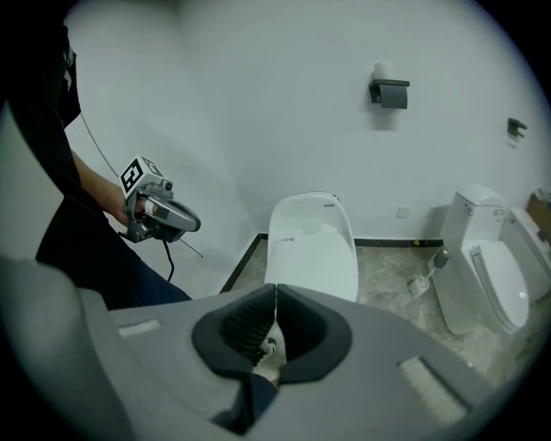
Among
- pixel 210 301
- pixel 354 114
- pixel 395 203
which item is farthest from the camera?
pixel 395 203

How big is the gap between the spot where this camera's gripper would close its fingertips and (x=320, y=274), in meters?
0.428

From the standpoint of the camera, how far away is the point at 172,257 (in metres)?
0.624

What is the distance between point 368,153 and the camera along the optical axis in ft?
1.943

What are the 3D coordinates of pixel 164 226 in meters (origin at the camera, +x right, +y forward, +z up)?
(-0.221, 0.212, -0.014)

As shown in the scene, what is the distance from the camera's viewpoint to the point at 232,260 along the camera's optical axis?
1055 millimetres

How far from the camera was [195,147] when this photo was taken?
735 mm

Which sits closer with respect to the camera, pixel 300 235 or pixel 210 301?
pixel 210 301

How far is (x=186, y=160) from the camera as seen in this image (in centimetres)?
69.3

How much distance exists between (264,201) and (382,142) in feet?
3.013

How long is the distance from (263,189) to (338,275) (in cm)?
80.0

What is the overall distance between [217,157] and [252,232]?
2.545 feet

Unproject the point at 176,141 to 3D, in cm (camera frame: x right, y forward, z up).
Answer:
(-61.3, 61.1, 48.2)

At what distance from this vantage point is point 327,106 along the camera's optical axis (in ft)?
1.728

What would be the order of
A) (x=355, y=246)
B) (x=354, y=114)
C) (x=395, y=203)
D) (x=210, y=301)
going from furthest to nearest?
1. (x=355, y=246)
2. (x=395, y=203)
3. (x=354, y=114)
4. (x=210, y=301)

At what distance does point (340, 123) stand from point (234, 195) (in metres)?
0.940

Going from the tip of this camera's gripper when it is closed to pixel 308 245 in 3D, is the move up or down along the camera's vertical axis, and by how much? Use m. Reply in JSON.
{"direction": "down", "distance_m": 0.067}

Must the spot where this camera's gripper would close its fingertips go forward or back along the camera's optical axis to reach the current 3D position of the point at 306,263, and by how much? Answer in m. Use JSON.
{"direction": "forward", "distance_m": 0.412}

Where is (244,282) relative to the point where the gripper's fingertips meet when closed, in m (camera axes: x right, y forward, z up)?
(-0.262, 0.952, -0.492)

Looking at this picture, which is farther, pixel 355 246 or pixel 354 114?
pixel 355 246

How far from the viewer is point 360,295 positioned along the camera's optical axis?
2.248ft

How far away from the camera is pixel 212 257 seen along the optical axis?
880 mm

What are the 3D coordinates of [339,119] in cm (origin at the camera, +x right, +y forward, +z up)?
(34.0, 54.7, 53.5)

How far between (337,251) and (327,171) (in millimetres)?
495

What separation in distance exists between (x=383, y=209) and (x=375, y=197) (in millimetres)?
115

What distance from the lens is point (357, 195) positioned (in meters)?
0.758

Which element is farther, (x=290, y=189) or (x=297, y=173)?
(x=290, y=189)
